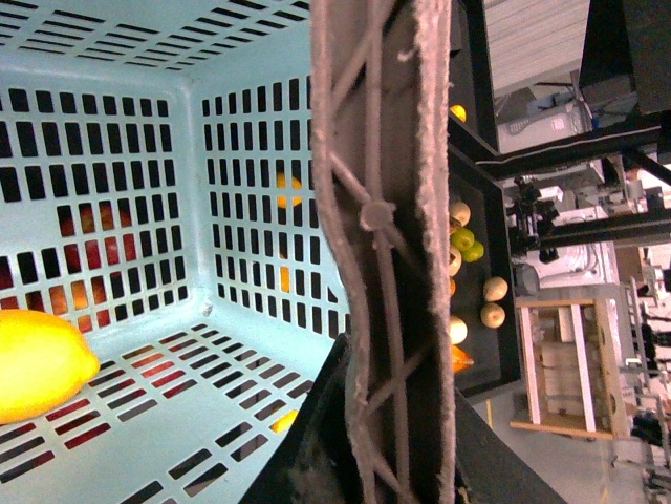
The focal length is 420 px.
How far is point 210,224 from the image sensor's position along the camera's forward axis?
35.0 cm

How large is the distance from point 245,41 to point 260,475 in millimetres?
263

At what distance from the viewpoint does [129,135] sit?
0.304 meters

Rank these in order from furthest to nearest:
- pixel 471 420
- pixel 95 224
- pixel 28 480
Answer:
pixel 95 224 → pixel 28 480 → pixel 471 420

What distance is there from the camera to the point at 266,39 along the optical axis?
256mm

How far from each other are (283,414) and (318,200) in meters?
0.225

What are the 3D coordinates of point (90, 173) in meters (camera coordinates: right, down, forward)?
(-0.167, -0.057, 0.283)

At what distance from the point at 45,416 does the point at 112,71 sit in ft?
0.737

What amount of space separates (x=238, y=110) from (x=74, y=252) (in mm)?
150

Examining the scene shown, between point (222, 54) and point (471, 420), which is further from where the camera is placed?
point (222, 54)

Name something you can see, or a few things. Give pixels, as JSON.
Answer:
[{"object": "lemon", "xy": [38, 362]}]

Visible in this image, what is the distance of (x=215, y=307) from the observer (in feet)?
1.204

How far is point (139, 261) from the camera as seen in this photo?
0.322m

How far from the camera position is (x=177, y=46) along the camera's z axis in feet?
0.835

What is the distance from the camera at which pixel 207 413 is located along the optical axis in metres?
0.262

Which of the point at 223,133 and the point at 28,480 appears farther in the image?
the point at 223,133

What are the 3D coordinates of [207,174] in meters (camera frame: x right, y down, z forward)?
(-0.104, -0.067, 0.338)

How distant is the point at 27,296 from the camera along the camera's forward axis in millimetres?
268
